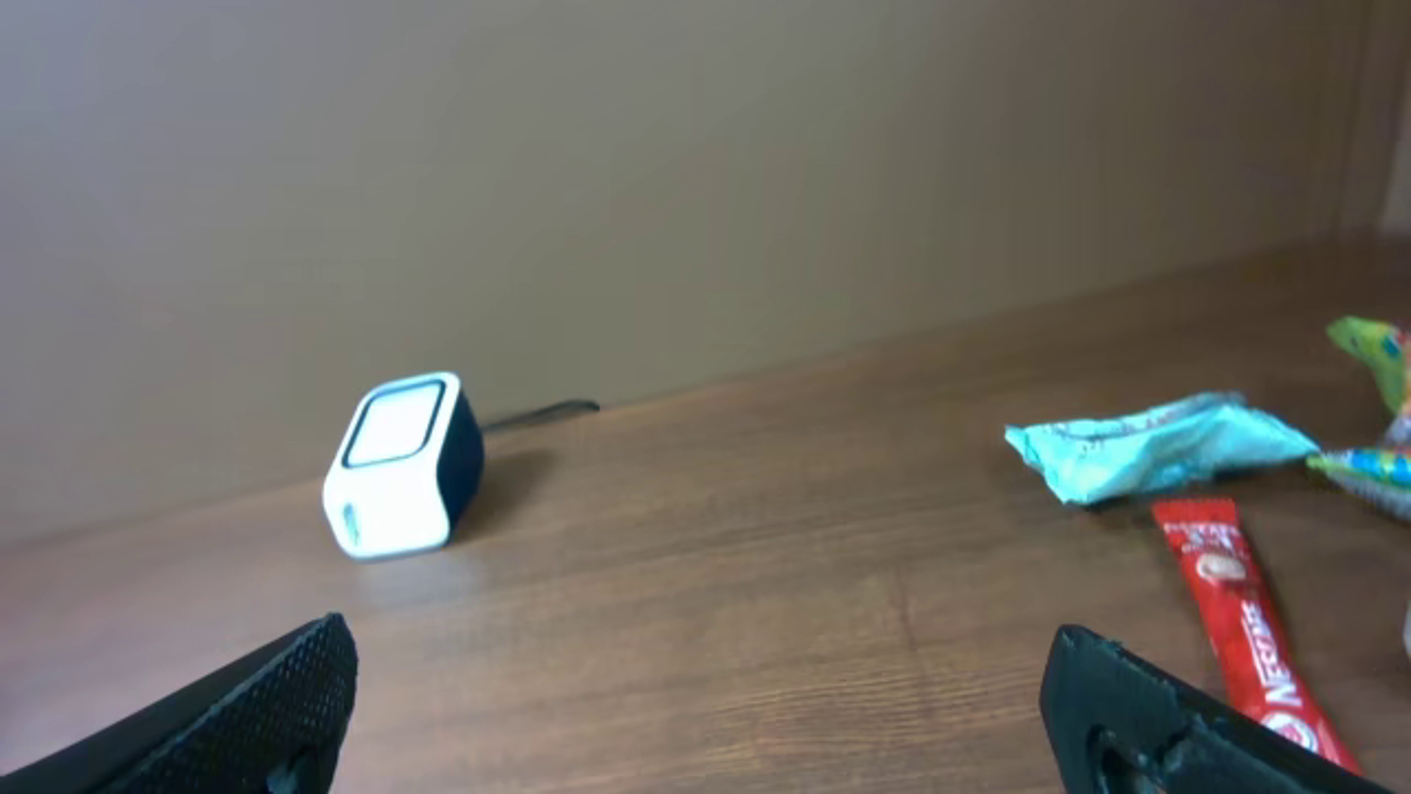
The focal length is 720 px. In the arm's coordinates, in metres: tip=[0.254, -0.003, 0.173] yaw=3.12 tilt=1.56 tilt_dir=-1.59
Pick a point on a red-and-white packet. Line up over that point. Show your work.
Red-and-white packet: at (1271, 698)
Going straight down, the gripper lands: below the picture
Gap right in the picture: about 0.164 m
Gap up in the picture: about 0.111 m
Picture right, in the arm's axes = (cos(yaw), sin(yaw)) = (cos(3.12), sin(3.12)) = (-1.000, 0.022)
Picture up, in the arm's axes = (-sin(yaw), cos(yaw)) = (-0.022, -1.000)
Move = gap right * picture right + gap up * picture up = 0.164 * (-1.000, 0.022) + 0.111 * (-0.022, -1.000) = (-0.166, -0.107) m
Target = tip + move = (0.254, -0.003) + (-0.166, -0.107) = (0.088, -0.110) m
Length of the move = sqrt((-0.166)^2 + (-0.107)^2) = 0.197 m
Lined up before moving (within 0.02 m)? 0.197 >= 0.02, so no
